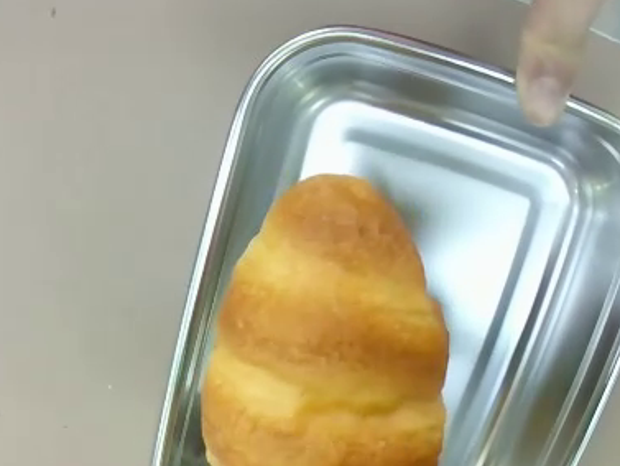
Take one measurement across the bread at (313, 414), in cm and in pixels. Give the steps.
Physical span ≈ 4.6 cm
Opposite edges: (201, 414), (446, 414)
Apparent span = 446 - 201 = 245 px
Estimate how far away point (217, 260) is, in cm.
17.0
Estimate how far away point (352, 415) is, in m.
0.098
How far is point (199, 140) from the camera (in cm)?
21.1
